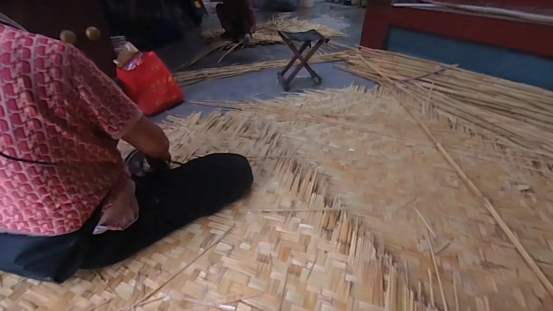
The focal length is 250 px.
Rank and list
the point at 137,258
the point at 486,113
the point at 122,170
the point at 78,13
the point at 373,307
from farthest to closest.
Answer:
the point at 486,113 > the point at 78,13 > the point at 137,258 > the point at 122,170 > the point at 373,307

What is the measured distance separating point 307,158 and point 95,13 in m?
1.141

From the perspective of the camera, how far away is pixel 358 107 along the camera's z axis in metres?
1.477

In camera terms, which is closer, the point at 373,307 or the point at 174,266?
the point at 373,307

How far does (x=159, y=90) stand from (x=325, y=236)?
1233 millimetres

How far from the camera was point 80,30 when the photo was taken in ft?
3.656

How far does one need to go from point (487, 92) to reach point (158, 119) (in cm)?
191.7

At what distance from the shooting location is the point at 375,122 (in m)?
1.339

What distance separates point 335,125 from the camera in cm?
130.0

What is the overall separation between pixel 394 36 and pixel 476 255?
1831mm

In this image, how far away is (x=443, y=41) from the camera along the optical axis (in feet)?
5.837

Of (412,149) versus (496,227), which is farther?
(412,149)

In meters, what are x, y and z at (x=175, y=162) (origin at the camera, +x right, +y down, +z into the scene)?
(-0.413, 0.028, 1.035)

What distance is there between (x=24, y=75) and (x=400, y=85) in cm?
176.7

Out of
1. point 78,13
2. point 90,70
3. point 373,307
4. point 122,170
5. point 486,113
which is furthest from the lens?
point 486,113

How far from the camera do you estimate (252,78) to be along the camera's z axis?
199.8cm

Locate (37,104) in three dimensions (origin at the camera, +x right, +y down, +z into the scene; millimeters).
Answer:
(-426, -90, 453)

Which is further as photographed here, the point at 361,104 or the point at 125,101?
the point at 361,104

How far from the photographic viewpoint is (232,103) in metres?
1.533

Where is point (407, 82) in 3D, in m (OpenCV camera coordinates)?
(0.864, -0.484, 1.679)

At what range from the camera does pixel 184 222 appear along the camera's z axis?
82.0 centimetres

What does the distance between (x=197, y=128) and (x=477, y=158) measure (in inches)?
49.59

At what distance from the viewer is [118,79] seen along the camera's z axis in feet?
4.280
